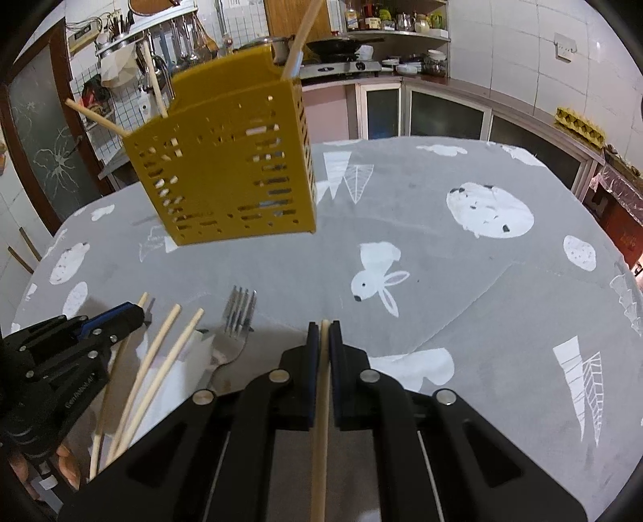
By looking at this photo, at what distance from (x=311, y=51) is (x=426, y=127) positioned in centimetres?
81.1

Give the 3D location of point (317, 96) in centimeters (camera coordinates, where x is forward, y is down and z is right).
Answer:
(96.9, -78.6, -2.4)

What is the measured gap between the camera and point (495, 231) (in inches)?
7.56

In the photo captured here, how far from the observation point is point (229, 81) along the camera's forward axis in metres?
0.174

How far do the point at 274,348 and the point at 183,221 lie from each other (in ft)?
0.500

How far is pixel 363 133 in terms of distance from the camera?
1182 mm

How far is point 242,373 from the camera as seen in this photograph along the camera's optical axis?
13.8cm

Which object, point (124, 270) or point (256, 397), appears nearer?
point (256, 397)

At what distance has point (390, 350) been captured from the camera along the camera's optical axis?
13.9 cm

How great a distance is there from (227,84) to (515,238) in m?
0.311

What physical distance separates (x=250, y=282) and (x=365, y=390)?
0.138 m

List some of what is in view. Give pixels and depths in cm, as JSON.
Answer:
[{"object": "table", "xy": [502, 304], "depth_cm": 14.5}]

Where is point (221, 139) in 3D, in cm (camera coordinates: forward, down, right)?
(15.4, -9.1, -7.4)

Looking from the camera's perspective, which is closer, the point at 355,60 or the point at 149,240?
the point at 149,240

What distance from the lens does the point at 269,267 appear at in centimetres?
19.5

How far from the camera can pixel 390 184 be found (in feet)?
0.821

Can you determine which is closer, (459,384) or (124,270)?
(459,384)

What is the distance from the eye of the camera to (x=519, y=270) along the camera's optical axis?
0.161 metres
